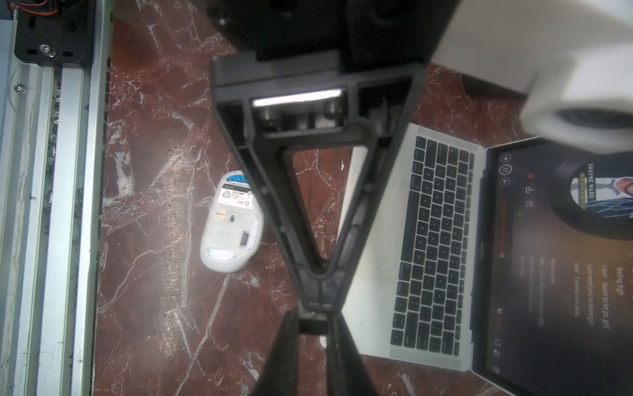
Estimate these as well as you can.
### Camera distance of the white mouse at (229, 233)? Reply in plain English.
The distance between the lens and the white mouse at (229, 233) is 25 cm.

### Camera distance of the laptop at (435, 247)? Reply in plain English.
The distance between the lens and the laptop at (435, 247) is 32 cm.

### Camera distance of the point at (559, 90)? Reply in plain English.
The distance between the lens and the point at (559, 90) is 6 cm.

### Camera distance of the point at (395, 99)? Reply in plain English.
The distance between the lens and the point at (395, 99) is 6 cm.

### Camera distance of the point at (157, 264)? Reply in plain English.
The distance between the lens and the point at (157, 264) is 26 cm.

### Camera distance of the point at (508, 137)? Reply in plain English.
The distance between the lens and the point at (508, 137) is 38 cm.

